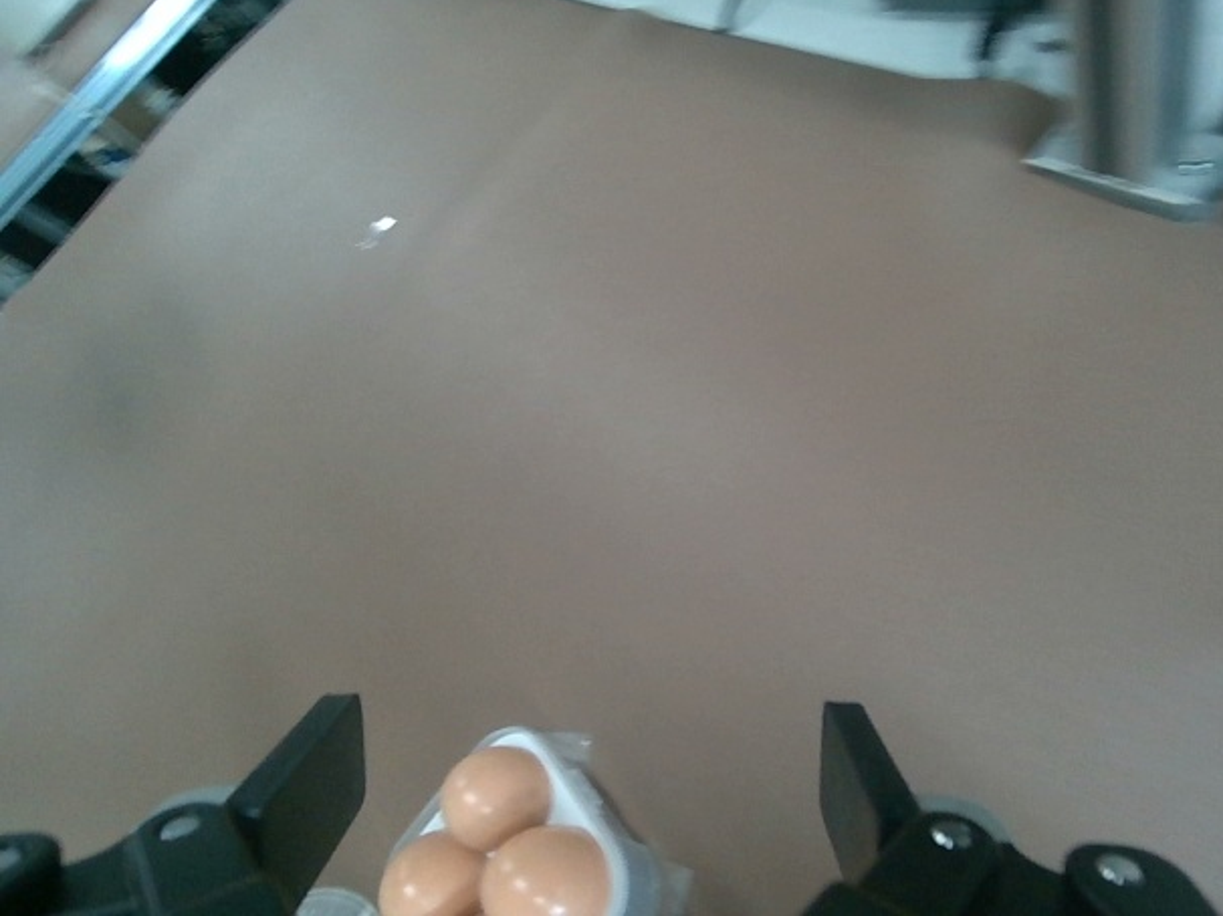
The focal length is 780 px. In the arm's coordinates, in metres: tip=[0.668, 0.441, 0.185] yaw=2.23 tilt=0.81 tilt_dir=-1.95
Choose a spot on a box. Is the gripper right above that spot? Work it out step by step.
Box: at (572, 795)
Going straight down, the gripper lands at: (849, 807)
Gap right in the image: about -0.106 m
Gap up in the image: about 0.008 m
Image right, in the arm's axes = (cos(yaw), sin(yaw)) = (cos(2.23), sin(2.23)) = (-0.612, 0.790)
Image up, in the arm's axes = (-sin(yaw), cos(yaw)) = (-0.790, -0.612)
Move = gap right * image right + gap up * image up = -0.106 * (-0.612, 0.790) + 0.008 * (-0.790, -0.612) = (0.059, -0.089) m
New position = tip + move = (0.668, 0.441) + (0.059, -0.089) = (0.727, 0.352) m
Distance to move = sqrt(0.059^2 + (-0.089)^2) = 0.107 m
Lined up (within 0.02 m)? 0.107 >= 0.02, so no
